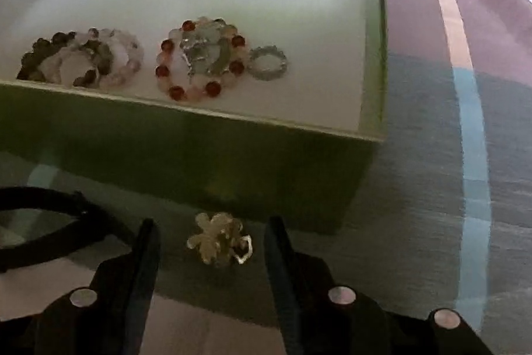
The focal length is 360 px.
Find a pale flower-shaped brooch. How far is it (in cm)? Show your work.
Position in the image: (220, 240)
Edges: (187, 240), (250, 238)
Size in the image = sqrt((250 - 187)**2 + (240 - 238)**2) = 63 px
Actual size ~ 2.5 cm
Distance = focal length * actual size / size in the image = 360 * 2.5 / 63 = 14.3 cm
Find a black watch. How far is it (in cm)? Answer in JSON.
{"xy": [16, 231], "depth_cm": 15.4}
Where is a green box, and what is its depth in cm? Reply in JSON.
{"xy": [162, 161], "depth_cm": 11.9}
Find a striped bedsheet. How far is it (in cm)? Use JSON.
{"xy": [483, 138], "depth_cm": 14.4}
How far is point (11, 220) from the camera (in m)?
0.157
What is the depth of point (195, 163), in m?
0.112
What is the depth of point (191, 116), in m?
0.090
